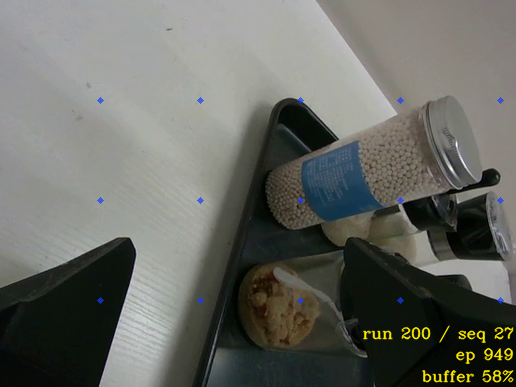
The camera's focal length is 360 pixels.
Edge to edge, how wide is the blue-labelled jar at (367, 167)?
2.2 inches

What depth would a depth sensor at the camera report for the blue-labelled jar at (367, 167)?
9.5 inches

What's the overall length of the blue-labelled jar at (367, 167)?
6.0 inches

